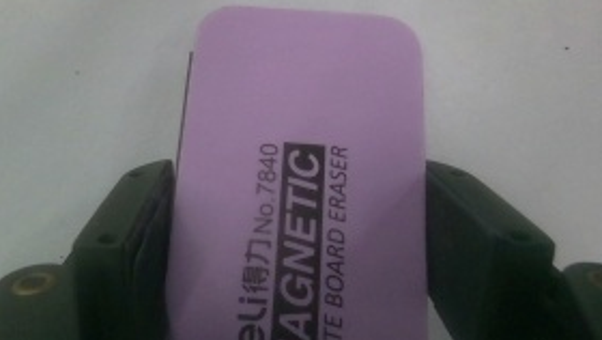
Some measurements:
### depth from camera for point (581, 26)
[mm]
148 mm

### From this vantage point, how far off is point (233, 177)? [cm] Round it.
8 cm

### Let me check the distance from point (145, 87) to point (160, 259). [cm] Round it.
7 cm

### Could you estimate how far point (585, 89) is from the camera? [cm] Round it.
14 cm

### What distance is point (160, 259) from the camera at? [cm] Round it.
7 cm

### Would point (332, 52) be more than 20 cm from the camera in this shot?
no

